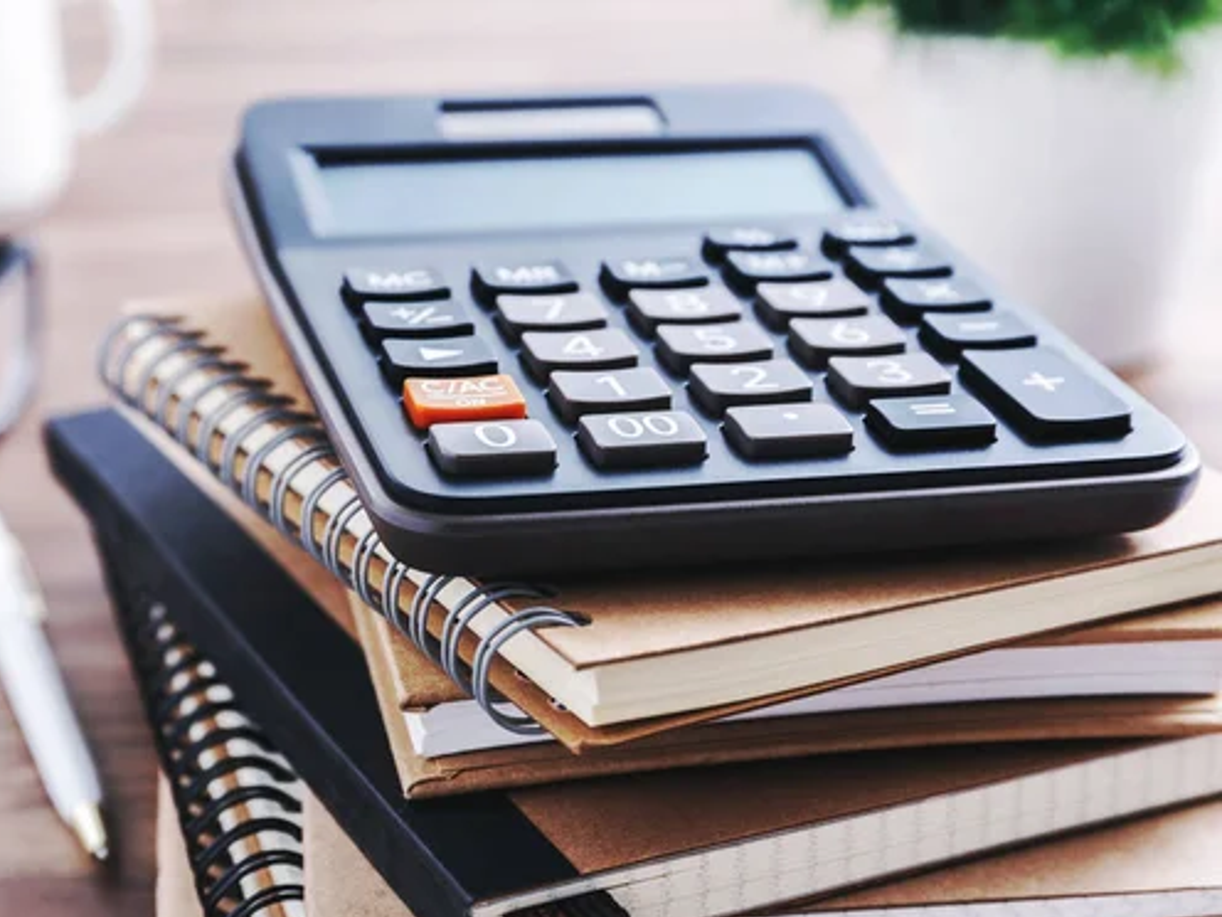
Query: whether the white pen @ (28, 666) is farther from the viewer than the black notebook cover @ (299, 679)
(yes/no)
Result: yes
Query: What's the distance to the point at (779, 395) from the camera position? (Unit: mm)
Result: The camera is 410 mm from the point at (779, 395).
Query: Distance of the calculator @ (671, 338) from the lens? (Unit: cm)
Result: I'd say 43.0 cm.
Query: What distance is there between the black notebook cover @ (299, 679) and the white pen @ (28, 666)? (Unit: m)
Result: Somewhere around 0.096 m.
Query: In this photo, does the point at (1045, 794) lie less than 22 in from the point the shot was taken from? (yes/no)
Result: yes
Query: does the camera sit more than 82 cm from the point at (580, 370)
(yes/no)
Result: no
